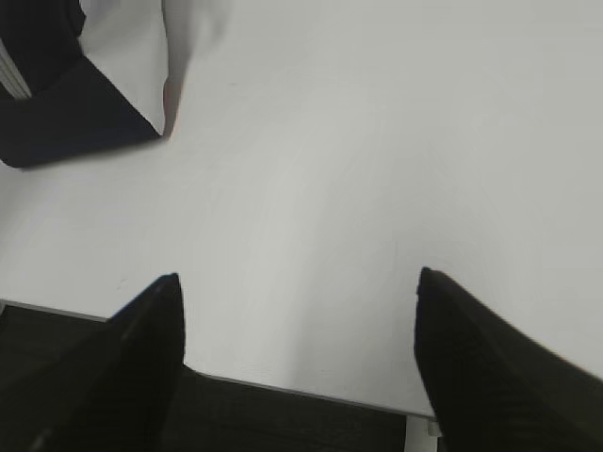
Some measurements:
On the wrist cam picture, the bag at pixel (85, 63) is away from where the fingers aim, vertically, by 2.9 cm up.
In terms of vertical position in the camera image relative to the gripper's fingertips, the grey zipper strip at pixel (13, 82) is further up.
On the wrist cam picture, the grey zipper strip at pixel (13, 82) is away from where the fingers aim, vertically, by 2.2 cm up.
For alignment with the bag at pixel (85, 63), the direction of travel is left.
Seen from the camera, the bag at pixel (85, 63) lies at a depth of 34.1 cm.
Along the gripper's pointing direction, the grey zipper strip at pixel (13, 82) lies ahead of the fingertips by 22.4 cm.
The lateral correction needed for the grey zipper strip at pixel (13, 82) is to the left.
